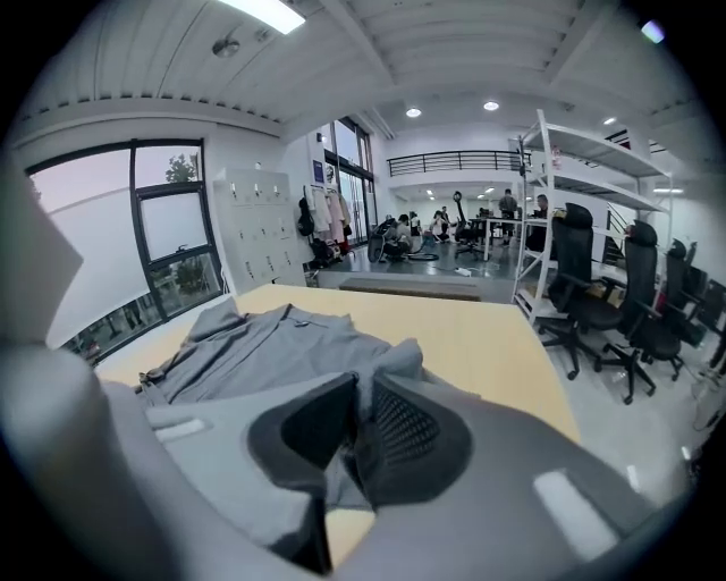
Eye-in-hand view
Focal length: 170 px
Could you figure out which of the tan mat at (488, 340) and the grey robe at (284, 346) is farther away? -> The grey robe.
Q: distance between the grey robe at (284, 346) and the tan mat at (488, 340)? No need to be exact. -> Roughly 0.4m.
Tell me the distance from the viewpoint to pixel (302, 283). No need to be exact. -> Roughly 2.5m.
Pixel (266, 200) — depth? No need to be exact. -> Roughly 1.8m.
Determine the distance from pixel (288, 144) to pixel (408, 185). No need to be exact. -> Roughly 5.3m.
Pixel (492, 188) vs pixel (288, 144): is the first one farther from the camera? -> Yes.
